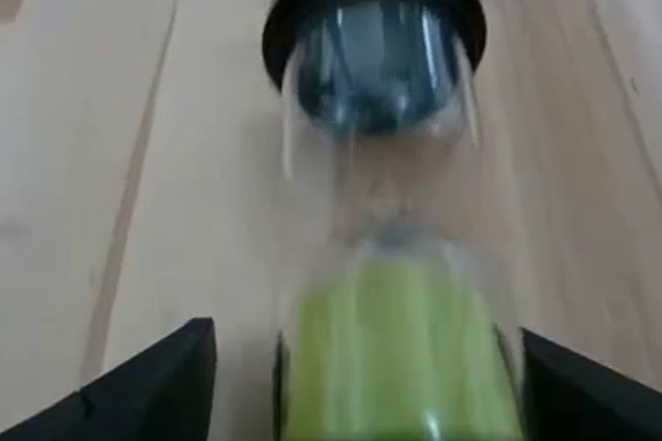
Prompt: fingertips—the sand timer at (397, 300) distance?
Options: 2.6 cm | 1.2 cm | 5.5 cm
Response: 2.6 cm

